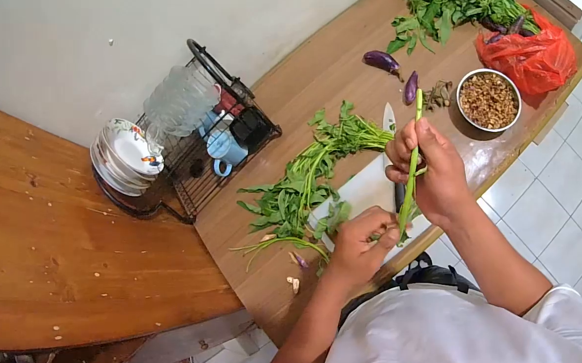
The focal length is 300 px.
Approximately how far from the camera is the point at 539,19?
585 mm

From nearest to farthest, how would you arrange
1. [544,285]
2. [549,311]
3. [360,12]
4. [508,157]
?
[549,311] → [544,285] → [508,157] → [360,12]

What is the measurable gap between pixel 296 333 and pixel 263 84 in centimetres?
79.1

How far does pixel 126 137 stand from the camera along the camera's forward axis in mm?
687

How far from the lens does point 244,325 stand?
137.4 centimetres

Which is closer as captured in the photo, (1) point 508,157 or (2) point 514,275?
(2) point 514,275

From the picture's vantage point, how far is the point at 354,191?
0.78m

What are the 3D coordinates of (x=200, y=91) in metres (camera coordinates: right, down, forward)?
(-0.238, -0.222, 0.727)

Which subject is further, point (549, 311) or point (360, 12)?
point (360, 12)

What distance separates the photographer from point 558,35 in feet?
1.63

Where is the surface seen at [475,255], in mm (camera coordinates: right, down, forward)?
(229, 99, 324)

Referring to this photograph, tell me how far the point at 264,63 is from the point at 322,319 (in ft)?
2.60

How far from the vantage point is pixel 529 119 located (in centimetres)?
61.3

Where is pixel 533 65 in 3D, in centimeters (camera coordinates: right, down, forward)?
(62.8, -30.6, 56.5)

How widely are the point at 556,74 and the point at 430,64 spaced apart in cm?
37.4

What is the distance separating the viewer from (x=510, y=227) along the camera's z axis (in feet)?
3.91

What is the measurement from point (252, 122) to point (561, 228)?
1528mm

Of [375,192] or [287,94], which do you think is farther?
[287,94]

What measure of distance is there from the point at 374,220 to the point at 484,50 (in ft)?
2.26

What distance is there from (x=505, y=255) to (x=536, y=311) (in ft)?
0.32

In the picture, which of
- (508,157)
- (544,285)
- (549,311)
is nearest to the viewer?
(549,311)

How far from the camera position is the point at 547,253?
1.07 m

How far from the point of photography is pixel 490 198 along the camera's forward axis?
125.6 cm
